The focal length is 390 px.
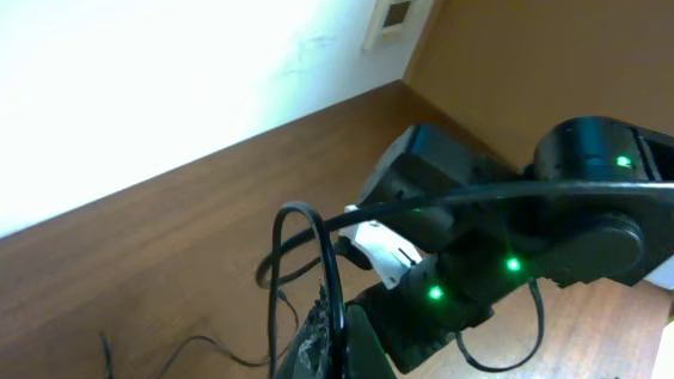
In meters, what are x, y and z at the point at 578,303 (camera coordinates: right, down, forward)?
(0.455, 0.213, 0.714)

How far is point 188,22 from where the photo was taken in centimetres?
51.8

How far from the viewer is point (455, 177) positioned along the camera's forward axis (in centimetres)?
22.5

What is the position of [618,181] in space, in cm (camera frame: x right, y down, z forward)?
(13.4, -0.4, 18.0)

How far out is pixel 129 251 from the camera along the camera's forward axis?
567 millimetres

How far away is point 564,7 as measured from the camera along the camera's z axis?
761 mm

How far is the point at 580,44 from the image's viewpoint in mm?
769

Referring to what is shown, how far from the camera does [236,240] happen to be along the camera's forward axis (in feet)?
2.045

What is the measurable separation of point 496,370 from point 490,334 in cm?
6.0

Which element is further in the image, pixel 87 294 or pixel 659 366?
pixel 659 366

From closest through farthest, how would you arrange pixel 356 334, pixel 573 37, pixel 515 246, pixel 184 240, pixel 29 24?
1. pixel 356 334
2. pixel 515 246
3. pixel 29 24
4. pixel 184 240
5. pixel 573 37

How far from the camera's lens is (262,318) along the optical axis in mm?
549

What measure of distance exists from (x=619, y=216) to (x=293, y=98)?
0.685m

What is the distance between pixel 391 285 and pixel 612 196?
17.3cm

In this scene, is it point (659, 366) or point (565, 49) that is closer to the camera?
point (659, 366)

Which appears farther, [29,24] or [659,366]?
[659,366]

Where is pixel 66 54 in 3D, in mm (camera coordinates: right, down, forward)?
(-305, -152, 439)

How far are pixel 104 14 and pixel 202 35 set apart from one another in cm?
13.1

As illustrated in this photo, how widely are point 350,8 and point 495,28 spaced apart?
36.1cm

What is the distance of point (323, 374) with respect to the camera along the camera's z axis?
62 mm

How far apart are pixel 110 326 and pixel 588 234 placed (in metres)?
0.535

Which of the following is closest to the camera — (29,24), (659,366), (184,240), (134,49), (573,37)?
(29,24)

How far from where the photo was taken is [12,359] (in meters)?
0.449
